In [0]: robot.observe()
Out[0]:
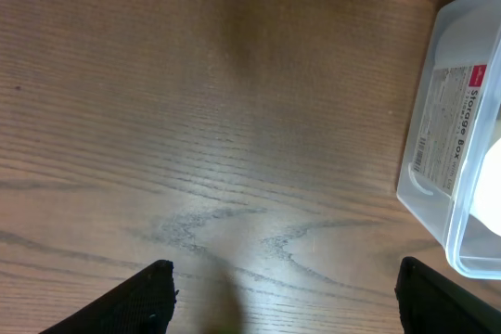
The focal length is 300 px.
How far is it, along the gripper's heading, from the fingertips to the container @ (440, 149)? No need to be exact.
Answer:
12cm
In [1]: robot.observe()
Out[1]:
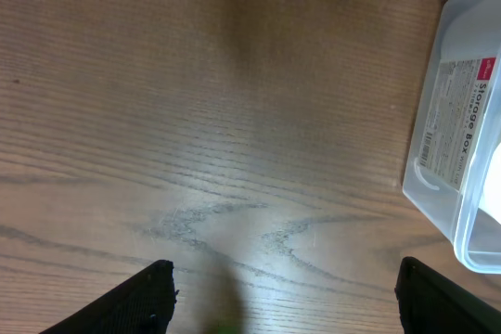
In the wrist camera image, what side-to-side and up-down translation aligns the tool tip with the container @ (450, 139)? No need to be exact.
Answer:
right 11cm; up 0cm
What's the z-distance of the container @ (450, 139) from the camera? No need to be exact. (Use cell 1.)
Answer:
20cm
